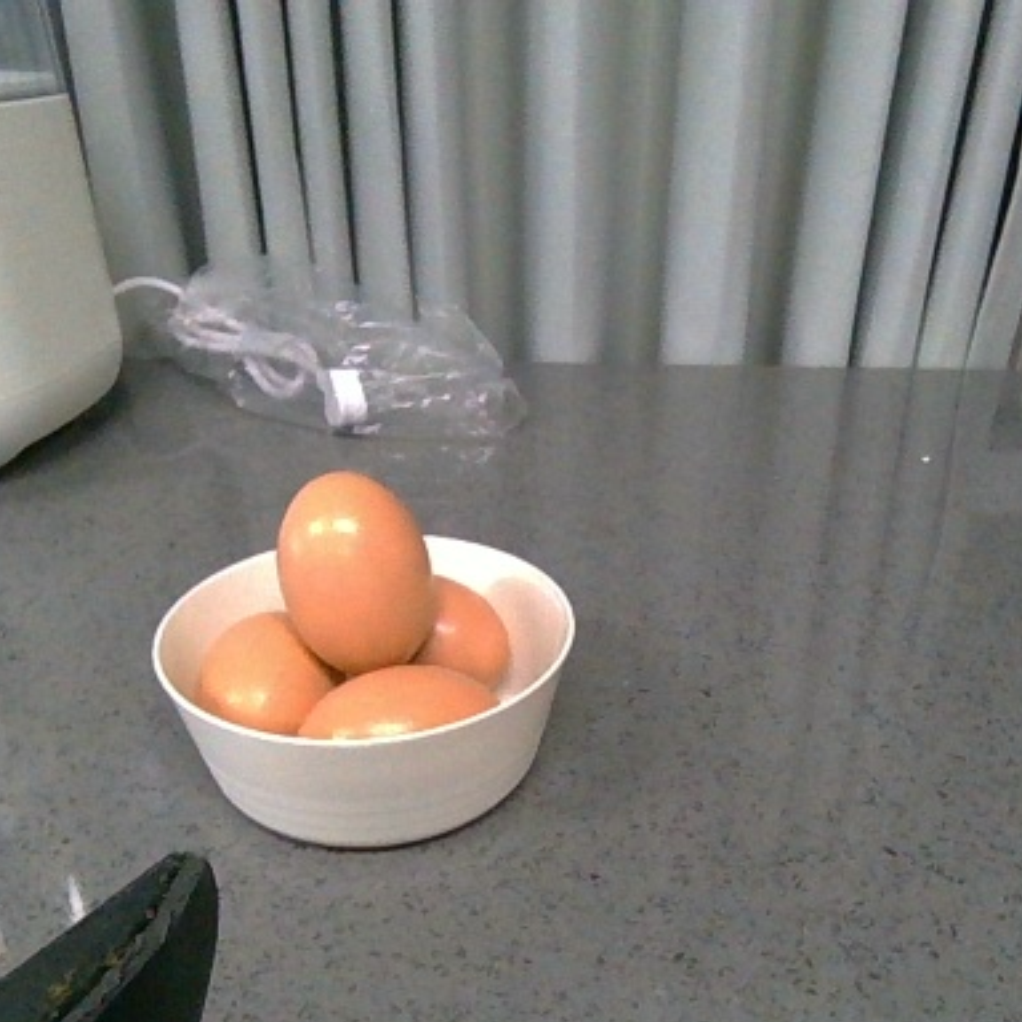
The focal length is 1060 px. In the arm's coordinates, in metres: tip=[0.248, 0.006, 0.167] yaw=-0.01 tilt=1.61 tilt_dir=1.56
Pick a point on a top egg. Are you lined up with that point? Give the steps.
Top egg: pixel (355, 565)
Spot straight below the gripper: below the image
Error right in the image ≈ -0.059 m
Error up in the image ≈ 0.186 m
Image right, in the arm's axes = (cos(yaw), sin(yaw)) = (cos(-0.01), sin(-0.01)) = (1.000, -0.010)
Image up, in the arm's axes = (-sin(yaw), cos(yaw)) = (0.010, 1.000)
Move = error right × image right + error up × image up = -0.059 × (1.000, -0.010) + 0.186 × (0.010, 1.000) = (-0.057, 0.187) m
Goal = tip + move = (0.248, 0.006) + (-0.057, 0.187) = (0.191, 0.193) m
Distance to move = √((-0.057)² + 0.187²) = 0.195 m
Lined up (within 0.02 m)? 0.195 ≥ 0.02, so no
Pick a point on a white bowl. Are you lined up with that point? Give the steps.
White bowl: pixel (365, 754)
Spot straight below the gripper: below the image
Error right in the image ≈ -0.052 m
Error up in the image ≈ 0.140 m
Image right, in the arm's axes = (cos(yaw), sin(yaw)) = (cos(-0.01), sin(-0.01)) = (1.000, -0.010)
Image up, in the arm's axes = (-sin(yaw), cos(yaw)) = (0.010, 1.000)
Move = error right × image right + error up × image up = -0.052 × (1.000, -0.010) + 0.140 × (0.010, 1.000) = (-0.051, 0.141) m
Goal = tip + move = (0.248, 0.006) + (-0.051, 0.141) = (0.197, 0.147) m
Distance to move = √((-0.051)² + 0.141²) = 0.150 m
Lined up (within 0.02 m)? 0.150 ≥ 0.02, so no
